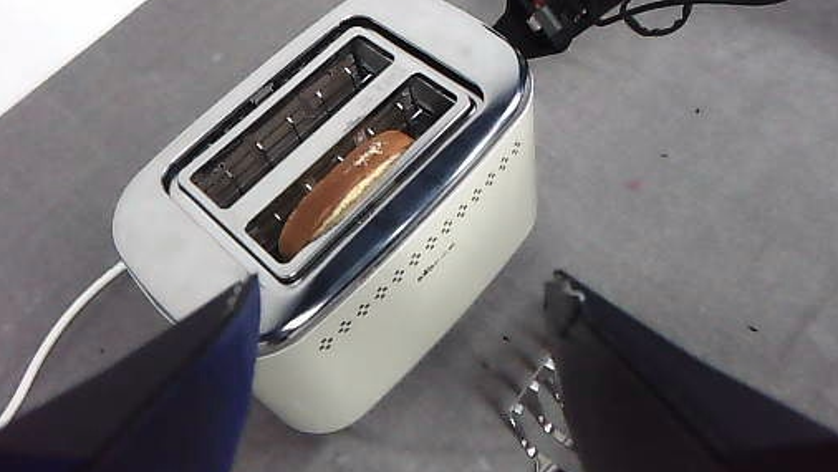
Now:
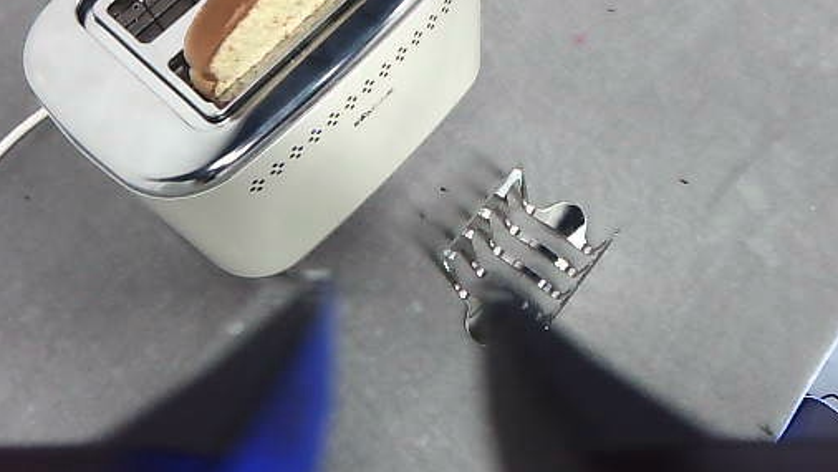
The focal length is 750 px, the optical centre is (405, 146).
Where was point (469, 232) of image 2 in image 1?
[535, 384]
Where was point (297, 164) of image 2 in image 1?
[363, 321]
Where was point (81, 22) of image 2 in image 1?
[166, 190]
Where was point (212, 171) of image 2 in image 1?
[285, 332]
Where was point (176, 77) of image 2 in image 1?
[251, 239]
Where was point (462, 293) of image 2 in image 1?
[530, 450]
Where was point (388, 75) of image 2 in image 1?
[449, 231]
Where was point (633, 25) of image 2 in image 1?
[687, 170]
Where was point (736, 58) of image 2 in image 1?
[794, 202]
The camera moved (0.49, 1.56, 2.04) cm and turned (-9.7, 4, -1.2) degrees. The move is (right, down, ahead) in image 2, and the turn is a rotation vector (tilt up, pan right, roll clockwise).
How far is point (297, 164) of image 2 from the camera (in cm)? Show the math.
Match in image 1: (363, 321)
Lens distortion: small
With the camera's turn undone = (363, 321) rotated by (9.7, -4, 1.2) degrees = (309, 190)
Shift in y = 190 - 164 = 26 px
Pixels from centre = 190 - 146 = 44 px
Depth = (focal length * move down - pixels from centre * move ahead) / shift = (750 * 1.56 - 44 * 2.04) / 26 = (1170 - 89.76) / 26 = 1080.24 / 26 = 41.5 cm
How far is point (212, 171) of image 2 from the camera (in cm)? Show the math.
Match in image 1: (285, 332)
Lens distortion: small
With the camera's turn undone = (285, 332) rotated by (9.7, -4, 1.2) degrees = (232, 200)
Shift in y = 200 - 171 = 29 px
Pixels from centre = 200 - 146 = 54 px
Depth = (focal length * move down - pixels from centre * move ahead) / shift = (750 * 1.56 - 54 * 2.04) / 29 = (1170 - 110.16) / 29 = 1059.84 / 29 = 36.5 cm
